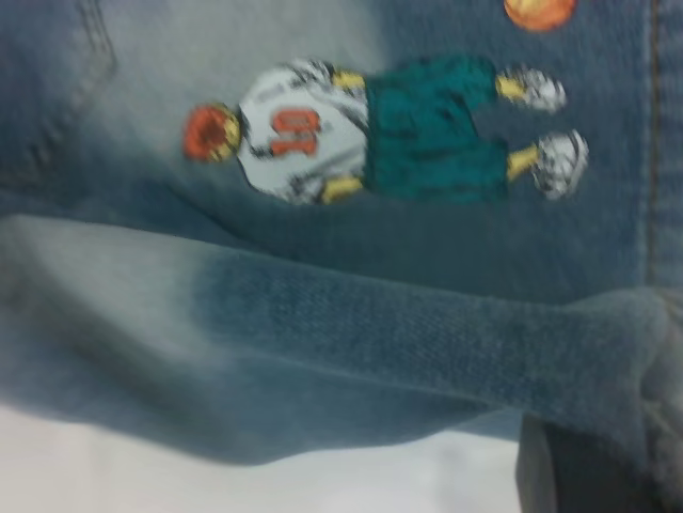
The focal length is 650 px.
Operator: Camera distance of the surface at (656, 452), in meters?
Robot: 0.111 m
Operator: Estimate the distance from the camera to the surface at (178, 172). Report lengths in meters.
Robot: 0.303 m
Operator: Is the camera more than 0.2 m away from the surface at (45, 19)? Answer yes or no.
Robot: yes
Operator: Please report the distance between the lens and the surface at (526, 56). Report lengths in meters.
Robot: 0.271 m
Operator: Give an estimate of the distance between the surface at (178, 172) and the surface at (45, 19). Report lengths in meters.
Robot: 0.106 m
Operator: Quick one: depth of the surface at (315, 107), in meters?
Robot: 0.289 m
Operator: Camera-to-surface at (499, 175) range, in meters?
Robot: 0.267 m
